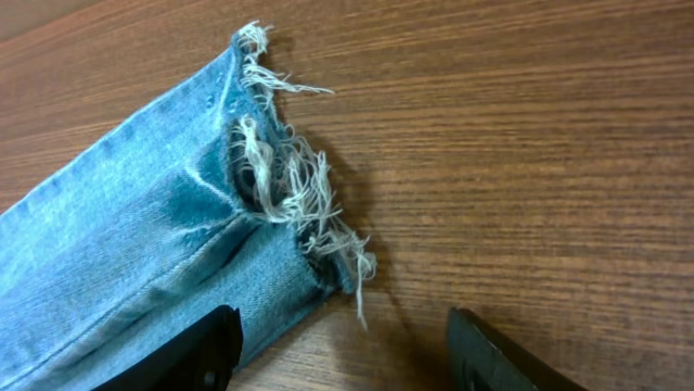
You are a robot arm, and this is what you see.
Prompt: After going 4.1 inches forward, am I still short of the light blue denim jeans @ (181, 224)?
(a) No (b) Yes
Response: (a) No

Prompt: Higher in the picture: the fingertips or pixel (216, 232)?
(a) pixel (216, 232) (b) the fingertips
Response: (a) pixel (216, 232)

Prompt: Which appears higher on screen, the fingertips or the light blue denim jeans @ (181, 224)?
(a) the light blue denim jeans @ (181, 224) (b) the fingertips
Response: (a) the light blue denim jeans @ (181, 224)

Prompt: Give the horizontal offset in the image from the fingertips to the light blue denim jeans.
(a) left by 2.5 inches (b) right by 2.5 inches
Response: (a) left by 2.5 inches

